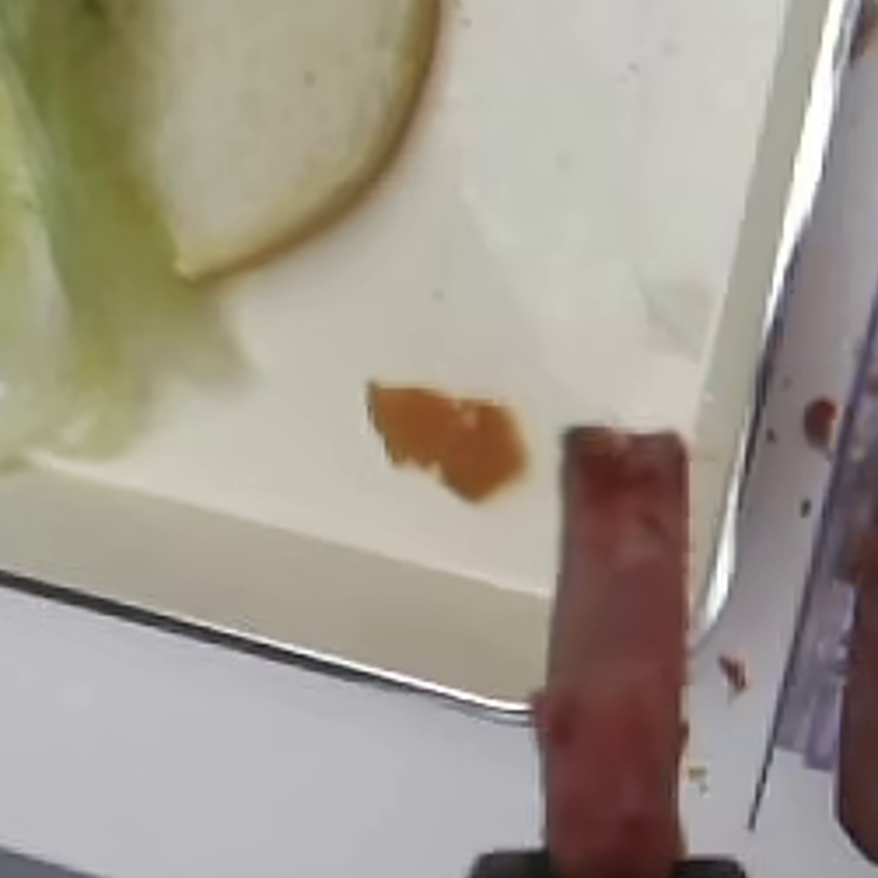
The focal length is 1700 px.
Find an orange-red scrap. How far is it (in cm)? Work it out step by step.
Position in the image: (439, 435)
Endpoints: (374, 429), (525, 459)
Span in pixels = sqrt((525 - 374)^2 + (459 - 429)^2) = 154 px
Real span: about 2.3 cm
Depth = focal length * real span / span in pixels = 1700 * 2.3 / 154 = 25.4 cm
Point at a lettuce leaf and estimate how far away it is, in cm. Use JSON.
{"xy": [12, 54], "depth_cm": 21.3}
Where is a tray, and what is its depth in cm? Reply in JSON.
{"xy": [792, 159], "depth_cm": 23.3}
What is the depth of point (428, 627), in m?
0.250
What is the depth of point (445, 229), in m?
0.245
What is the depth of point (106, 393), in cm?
25.4
